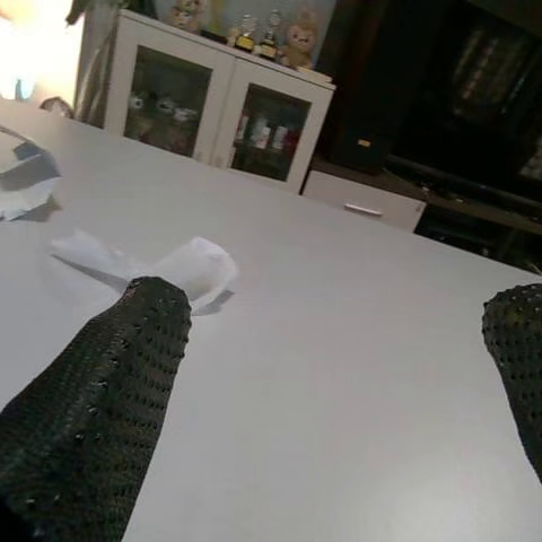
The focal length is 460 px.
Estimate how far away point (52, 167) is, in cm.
44.9
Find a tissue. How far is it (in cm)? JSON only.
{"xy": [173, 265], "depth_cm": 39.6}
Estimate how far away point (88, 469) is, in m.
0.066
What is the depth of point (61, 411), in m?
0.060
